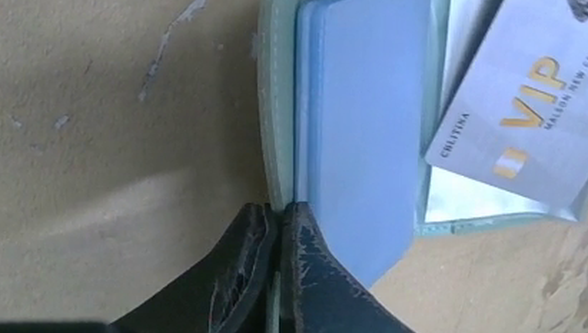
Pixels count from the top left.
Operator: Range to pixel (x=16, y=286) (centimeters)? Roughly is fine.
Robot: Close to 15 centimeters.
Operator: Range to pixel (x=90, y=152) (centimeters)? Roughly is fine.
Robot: Close to 15 centimeters.
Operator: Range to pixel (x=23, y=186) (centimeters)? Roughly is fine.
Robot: Close to 14 centimeters.
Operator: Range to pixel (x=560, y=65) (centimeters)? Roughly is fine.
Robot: Close to 18 centimeters.
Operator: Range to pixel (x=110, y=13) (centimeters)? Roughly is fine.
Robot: Close to 14 centimeters.
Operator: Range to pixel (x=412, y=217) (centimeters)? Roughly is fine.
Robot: Close to 20 centimeters.
